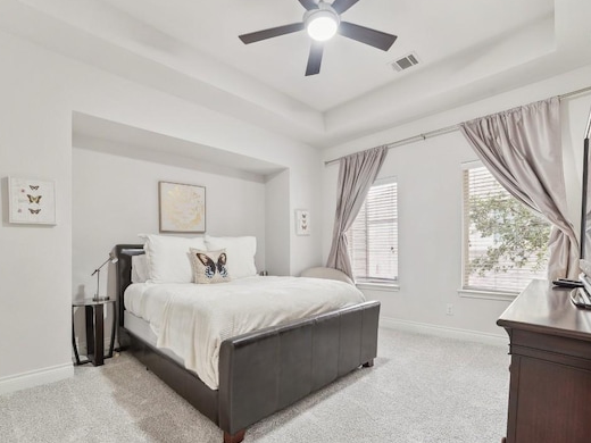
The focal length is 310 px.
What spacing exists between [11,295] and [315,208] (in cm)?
362

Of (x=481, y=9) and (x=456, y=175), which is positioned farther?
(x=456, y=175)

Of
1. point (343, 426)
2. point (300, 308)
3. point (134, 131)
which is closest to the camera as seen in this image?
point (343, 426)

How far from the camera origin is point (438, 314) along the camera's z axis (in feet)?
11.9

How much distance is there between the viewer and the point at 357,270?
14.9 ft

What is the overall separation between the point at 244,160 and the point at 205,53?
1.38m

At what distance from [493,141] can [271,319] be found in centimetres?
289

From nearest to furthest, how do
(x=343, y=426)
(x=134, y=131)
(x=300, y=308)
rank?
(x=343, y=426)
(x=300, y=308)
(x=134, y=131)

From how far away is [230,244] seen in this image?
3652mm

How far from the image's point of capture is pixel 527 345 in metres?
0.89

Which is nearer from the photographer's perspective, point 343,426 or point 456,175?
point 343,426

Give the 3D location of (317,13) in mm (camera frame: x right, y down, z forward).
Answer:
(150, -1419, 2161)

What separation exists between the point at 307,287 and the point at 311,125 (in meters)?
2.49

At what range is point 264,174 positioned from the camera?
16.0ft

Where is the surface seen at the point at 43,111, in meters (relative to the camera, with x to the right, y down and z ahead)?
(-2.00, -0.87, 2.49)

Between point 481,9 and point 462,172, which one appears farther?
point 462,172

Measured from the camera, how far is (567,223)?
2764mm

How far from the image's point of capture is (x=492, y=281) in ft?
10.9

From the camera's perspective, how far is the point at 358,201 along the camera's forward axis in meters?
4.35

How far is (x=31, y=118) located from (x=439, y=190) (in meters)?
3.94

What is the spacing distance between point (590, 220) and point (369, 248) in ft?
9.60

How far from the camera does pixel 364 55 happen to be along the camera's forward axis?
3.12 meters

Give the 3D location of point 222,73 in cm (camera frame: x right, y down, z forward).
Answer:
(-74, -150, 320)
